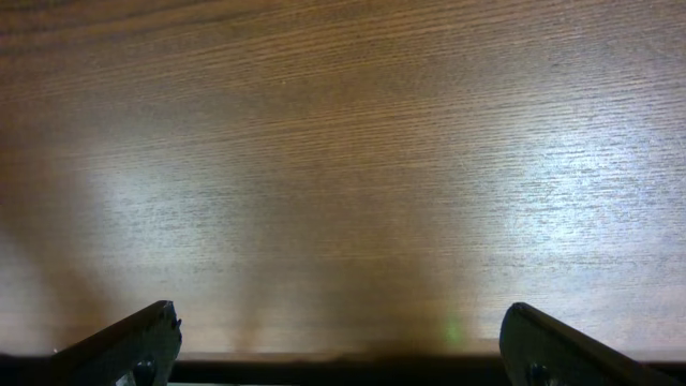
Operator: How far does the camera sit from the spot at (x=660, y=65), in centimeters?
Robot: Maybe 17.4 cm.
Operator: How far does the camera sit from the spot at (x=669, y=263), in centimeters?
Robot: Maybe 23.3 cm.
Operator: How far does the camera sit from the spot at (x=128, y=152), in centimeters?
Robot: Maybe 24.4 cm.
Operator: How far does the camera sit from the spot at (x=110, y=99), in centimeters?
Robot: Maybe 22.3 cm.
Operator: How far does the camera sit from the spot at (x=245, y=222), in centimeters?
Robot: Maybe 26.3 cm.
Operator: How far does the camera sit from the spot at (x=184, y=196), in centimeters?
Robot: Maybe 25.8 cm.
